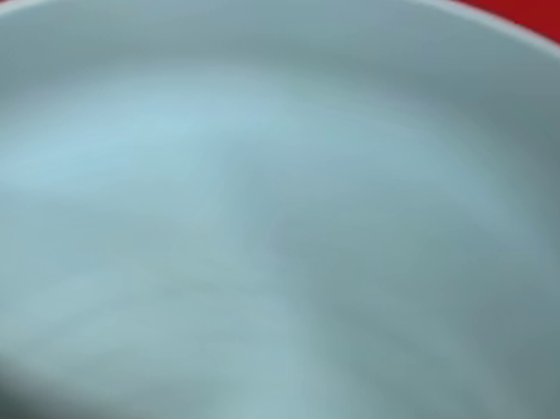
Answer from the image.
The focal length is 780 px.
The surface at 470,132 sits 120 millimetres from the camera.
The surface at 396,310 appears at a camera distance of 124 millimetres.
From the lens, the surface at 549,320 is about 128 millimetres away.
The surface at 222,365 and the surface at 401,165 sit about 40 millimetres from each other.
